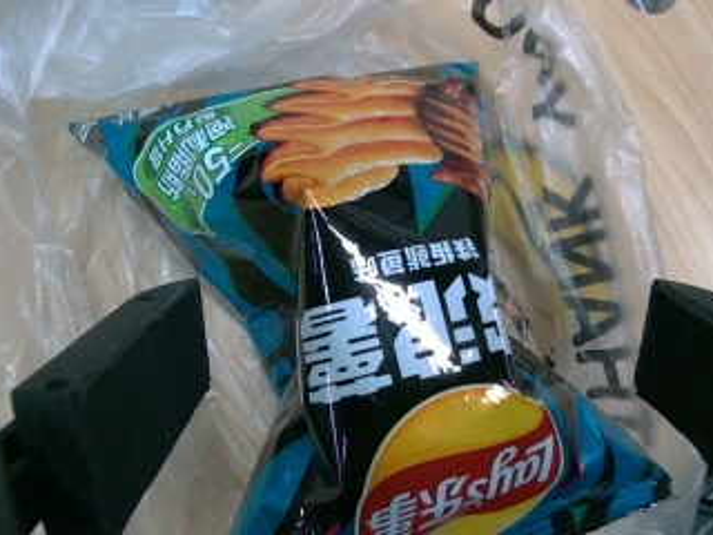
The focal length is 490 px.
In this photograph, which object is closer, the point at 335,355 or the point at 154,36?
the point at 335,355

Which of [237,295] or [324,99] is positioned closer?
[324,99]

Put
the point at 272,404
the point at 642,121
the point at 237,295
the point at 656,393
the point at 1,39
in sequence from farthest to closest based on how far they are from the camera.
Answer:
the point at 642,121 > the point at 272,404 > the point at 237,295 > the point at 1,39 > the point at 656,393

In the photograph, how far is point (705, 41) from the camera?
0.289 meters

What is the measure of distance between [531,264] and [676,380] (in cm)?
15.0

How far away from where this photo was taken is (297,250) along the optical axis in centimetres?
12.7

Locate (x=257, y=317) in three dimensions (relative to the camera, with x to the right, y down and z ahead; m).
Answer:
(-0.040, 0.020, 0.198)

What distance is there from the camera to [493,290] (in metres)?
0.123

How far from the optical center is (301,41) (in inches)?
6.69

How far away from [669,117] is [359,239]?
25.9 centimetres

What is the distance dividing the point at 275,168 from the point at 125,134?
0.067 metres

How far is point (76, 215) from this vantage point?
20.6 centimetres

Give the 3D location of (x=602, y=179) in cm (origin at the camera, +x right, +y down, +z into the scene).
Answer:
(10.5, -3.8, 20.1)

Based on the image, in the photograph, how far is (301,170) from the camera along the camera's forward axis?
12.7 centimetres

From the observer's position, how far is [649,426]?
0.200 m

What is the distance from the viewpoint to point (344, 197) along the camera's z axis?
0.124 m

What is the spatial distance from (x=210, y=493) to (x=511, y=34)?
0.236m

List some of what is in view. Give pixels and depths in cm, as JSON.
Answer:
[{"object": "crisp packet", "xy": [399, 277], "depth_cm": 11.9}]
